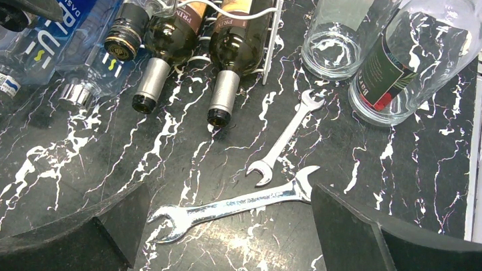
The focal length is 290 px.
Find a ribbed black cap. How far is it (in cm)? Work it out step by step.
Location: (218, 116)
Endpoints: (208, 114), (229, 121)
Size in pixels = √((229 − 208)² + (121 − 114)²) = 22 px
Physical size ≈ 2.6 cm
Distance from the camera = focal length × physical size / size in pixels = 290 × 2.6 / 22 = 34.3 cm
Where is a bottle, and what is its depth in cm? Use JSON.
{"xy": [238, 40], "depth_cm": 36.9}
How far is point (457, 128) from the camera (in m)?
0.418
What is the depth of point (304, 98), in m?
0.421
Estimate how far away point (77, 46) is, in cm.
35.3
